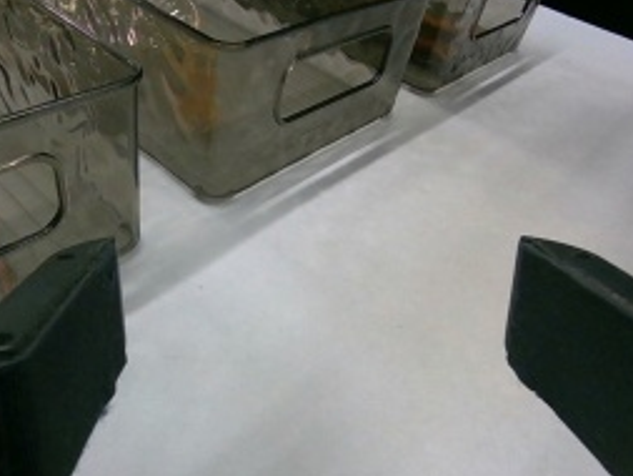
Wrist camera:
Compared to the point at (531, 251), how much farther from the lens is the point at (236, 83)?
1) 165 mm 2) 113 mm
2) 113 mm
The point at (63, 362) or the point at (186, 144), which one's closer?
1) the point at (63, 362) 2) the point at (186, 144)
1) the point at (63, 362)
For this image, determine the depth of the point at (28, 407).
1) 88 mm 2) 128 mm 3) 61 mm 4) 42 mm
3) 61 mm
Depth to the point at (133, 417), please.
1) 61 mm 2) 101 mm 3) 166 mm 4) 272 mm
3) 166 mm
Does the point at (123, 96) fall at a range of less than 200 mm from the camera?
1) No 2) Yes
2) Yes
